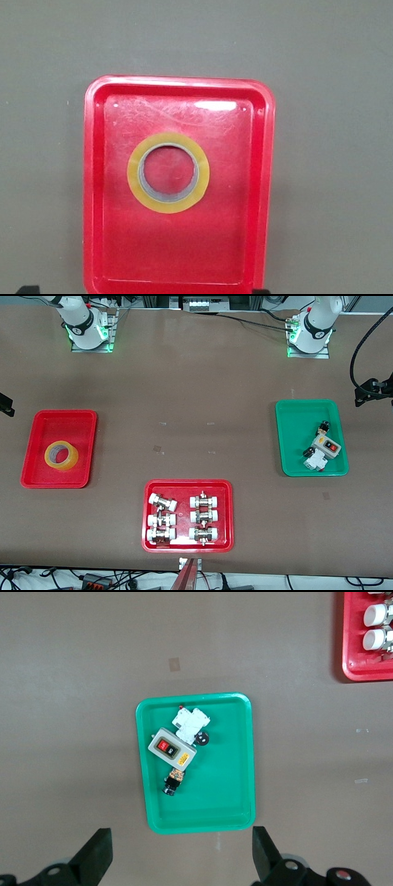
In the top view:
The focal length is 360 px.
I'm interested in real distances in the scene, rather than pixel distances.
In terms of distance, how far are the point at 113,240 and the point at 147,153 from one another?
0.15 meters

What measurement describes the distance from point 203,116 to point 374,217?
0.996 ft

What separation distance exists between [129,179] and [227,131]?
6.28 inches

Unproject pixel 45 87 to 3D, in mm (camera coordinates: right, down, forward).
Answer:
(-221, -87, 514)

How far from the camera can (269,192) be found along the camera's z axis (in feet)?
1.78

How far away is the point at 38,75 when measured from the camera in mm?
512

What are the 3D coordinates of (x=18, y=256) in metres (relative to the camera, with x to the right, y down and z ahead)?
(-0.274, 0.170, 0.525)

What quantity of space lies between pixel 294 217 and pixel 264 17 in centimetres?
29.9

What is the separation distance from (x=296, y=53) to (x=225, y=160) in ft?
0.61

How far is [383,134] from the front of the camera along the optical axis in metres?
0.55

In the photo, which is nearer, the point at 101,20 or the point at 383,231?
the point at 101,20

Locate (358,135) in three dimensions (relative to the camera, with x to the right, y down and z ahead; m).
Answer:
(0.241, -0.016, 0.548)

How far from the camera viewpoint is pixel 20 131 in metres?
0.52

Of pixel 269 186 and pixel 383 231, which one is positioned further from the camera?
pixel 383 231

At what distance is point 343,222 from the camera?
55.4 cm

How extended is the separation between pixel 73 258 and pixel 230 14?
1.421 ft

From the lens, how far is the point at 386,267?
0.56 meters

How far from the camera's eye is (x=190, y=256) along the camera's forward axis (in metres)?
0.54

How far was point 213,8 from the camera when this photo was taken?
523 mm

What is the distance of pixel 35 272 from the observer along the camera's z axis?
20.81 inches
